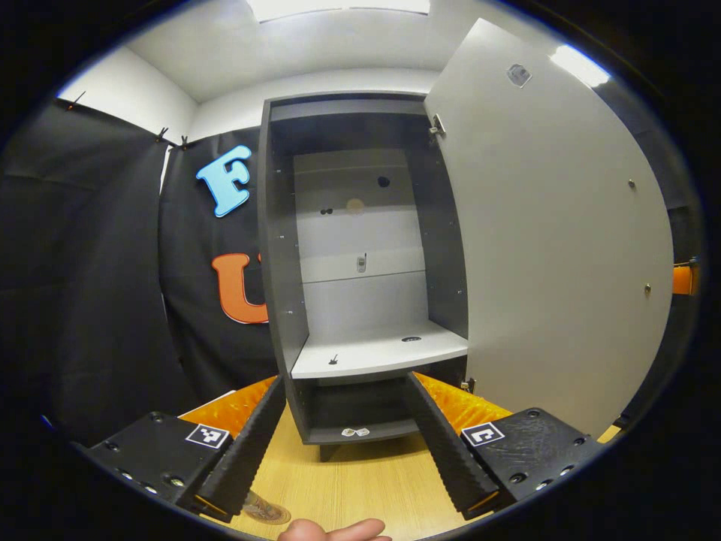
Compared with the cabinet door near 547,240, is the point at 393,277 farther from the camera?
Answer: Yes.
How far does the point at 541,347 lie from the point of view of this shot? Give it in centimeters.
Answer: 23 centimeters.
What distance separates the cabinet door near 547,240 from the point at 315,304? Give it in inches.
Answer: 22 inches.
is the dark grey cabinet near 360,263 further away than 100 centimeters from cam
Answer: No.
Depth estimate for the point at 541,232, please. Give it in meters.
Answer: 0.22 meters.
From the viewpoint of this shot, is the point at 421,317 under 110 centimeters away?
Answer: Yes.
